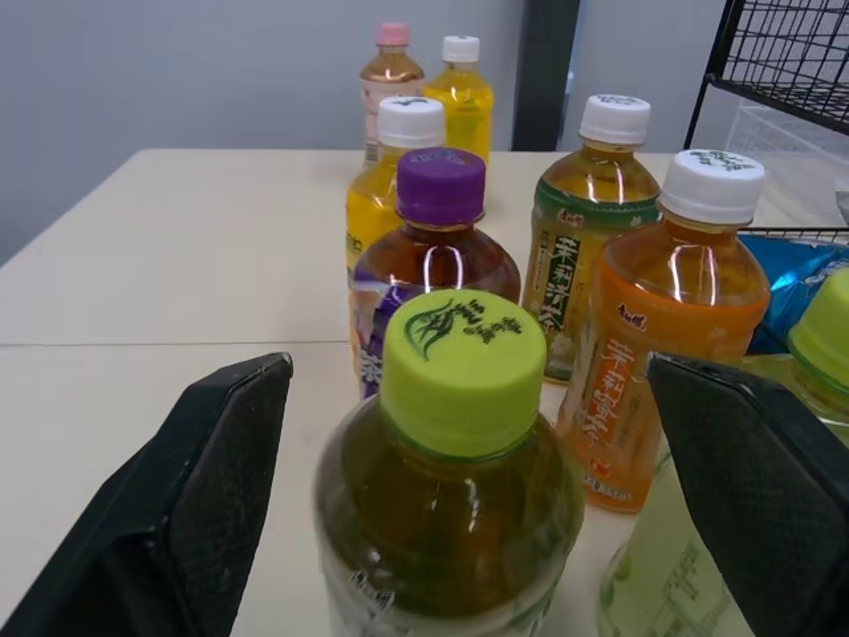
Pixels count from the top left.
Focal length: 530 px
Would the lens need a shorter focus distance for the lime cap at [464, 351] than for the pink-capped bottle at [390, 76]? Yes
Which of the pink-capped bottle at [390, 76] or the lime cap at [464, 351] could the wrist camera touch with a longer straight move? The pink-capped bottle
